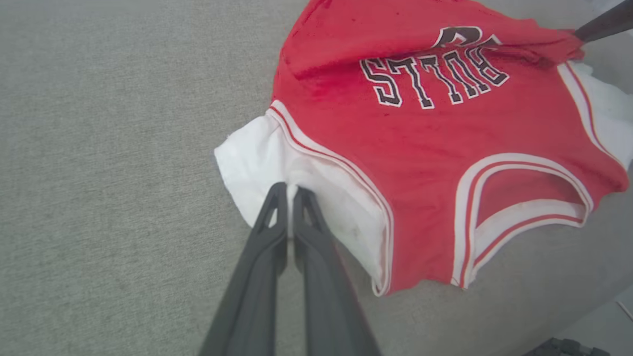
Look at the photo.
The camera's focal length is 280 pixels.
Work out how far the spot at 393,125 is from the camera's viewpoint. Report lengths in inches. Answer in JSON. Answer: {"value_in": 9.2}
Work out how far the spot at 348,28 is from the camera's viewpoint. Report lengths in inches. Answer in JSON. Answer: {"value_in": 10.3}
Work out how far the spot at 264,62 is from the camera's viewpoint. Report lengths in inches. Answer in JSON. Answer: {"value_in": 9.9}
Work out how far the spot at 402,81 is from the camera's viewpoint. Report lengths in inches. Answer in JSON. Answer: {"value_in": 10.2}
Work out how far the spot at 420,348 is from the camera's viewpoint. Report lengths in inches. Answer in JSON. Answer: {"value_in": 7.4}
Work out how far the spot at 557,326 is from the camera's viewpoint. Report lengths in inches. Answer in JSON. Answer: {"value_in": 8.4}
